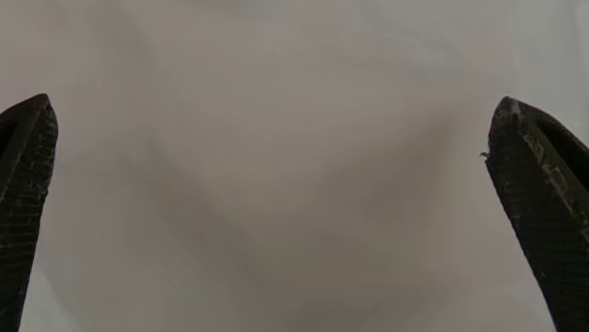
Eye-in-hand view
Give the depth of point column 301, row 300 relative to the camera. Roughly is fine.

12 inches.

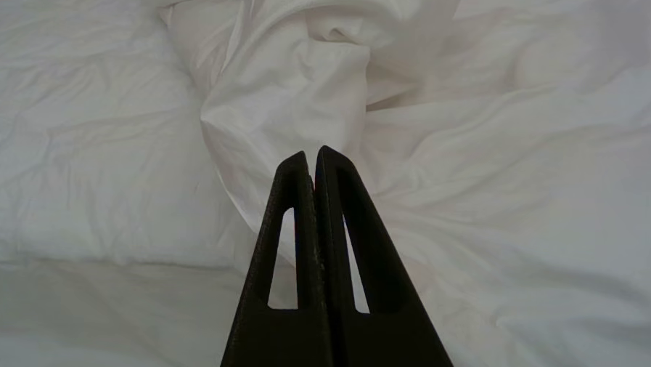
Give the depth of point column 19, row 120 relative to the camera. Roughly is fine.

21 inches.

